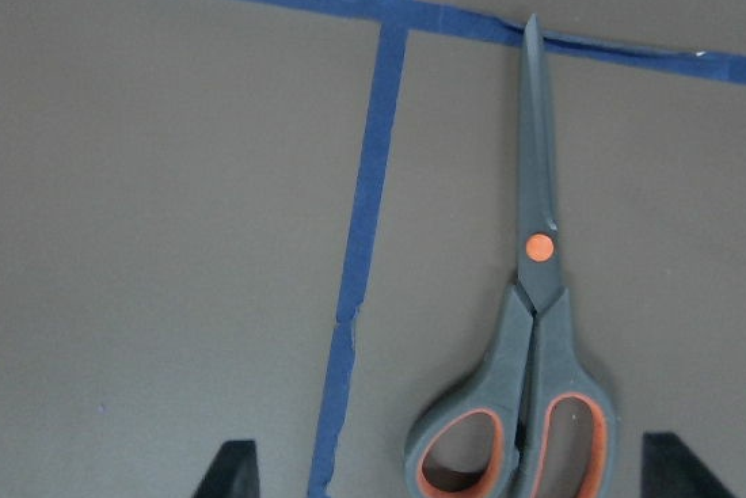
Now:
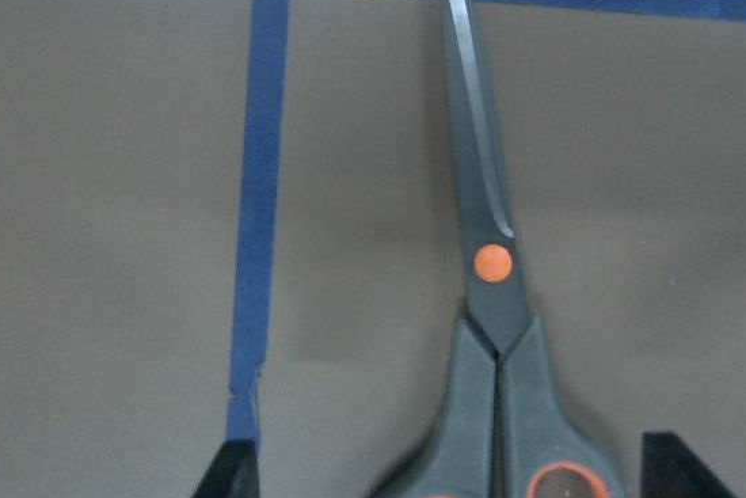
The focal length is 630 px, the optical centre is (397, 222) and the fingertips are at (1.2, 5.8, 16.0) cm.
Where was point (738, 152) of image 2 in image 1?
[730, 182]
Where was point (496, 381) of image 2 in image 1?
[532, 331]
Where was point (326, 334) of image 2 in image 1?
[410, 286]
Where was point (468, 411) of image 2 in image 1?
[510, 351]
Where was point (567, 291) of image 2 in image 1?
[591, 272]
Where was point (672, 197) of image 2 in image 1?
[676, 210]
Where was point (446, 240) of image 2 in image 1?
[506, 227]
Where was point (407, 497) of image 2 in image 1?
[460, 406]
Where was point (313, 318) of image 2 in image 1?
[402, 273]
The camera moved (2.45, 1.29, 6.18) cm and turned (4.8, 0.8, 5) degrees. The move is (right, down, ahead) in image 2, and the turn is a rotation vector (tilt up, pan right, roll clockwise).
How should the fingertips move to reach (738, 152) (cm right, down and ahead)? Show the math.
Same point in image 1: (730, 182)
Lens distortion: small
With the camera's turn undone = (730, 182) rotated by (-4.8, -0.8, -5) degrees = (715, 207)
Parallax in y = 207 - 152 = 55 px
Pixels from centre = 207 - 222 = -15 px
Depth = (focal length · move down - pixels from centre · move ahead) / parallax = (630 · 1.29 - (-15) · 6.18) / 55 = (812.7 - (-92.7)) / 55 = 905.4 / 55 = 16.5 cm
Right of the camera = (x - centre x) · depth / focal length = (738 - 397) · 16.5 / 630 = 8.9 cm
Down from the camera = (y - centre y) · depth / focal length = (152 - 222) · 16.5 / 630 = -1.8 cm
From the fingertips = (right, down, depth) - fingertips = (8.9, -1.8, 16.5) - (1.2, 5.8, 16.0) = (7.7, -7.6, 0.5) cm
Between the fingers? no
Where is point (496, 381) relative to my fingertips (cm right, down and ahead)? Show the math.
Same point in image 1: (532, 331)
Lens distortion: small
With the camera's turn undone = (532, 331) rotated by (-4.8, -0.8, -5) degrees = (537, 374)
Parallax in x = 537 - 496 = 41 px
Pixels from centre = 537 - 397 = 140 px
Depth = (focal length · move right - pixels from centre · move ahead) / parallax = (630 · 2.45 - 140 · 6.18) / 41 = (1543.5 - 865.2) / 41 = 678.3 / 41 = 16.5 cm
Right of the camera = (x - centre x) · depth / focal length = (496 - 397) · 16.5 / 630 = 2.6 cm
Down from the camera = (y - centre y) · depth / focal length = (381 - 222) · 16.5 / 630 = 4.2 cm
From the fingertips = (right, down, depth) - fingertips = (2.6, 4.2, 16.5) - (1.2, 5.8, 16.0) = (1.4, -1.6, 0.5) cm
Between the fingers? maybe
